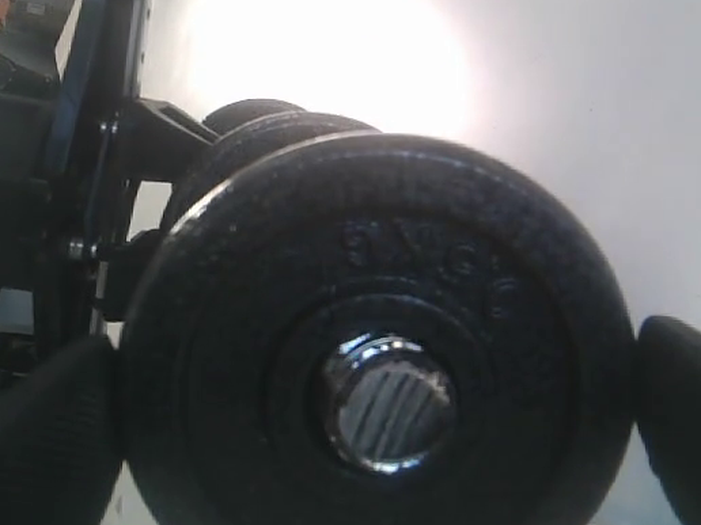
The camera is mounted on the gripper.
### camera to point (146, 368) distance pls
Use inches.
Looks like 3.8 inches.

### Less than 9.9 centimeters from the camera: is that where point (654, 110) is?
nope

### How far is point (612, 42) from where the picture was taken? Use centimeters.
Maybe 23.1 centimeters.

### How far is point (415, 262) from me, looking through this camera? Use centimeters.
9.6 centimeters, roughly.

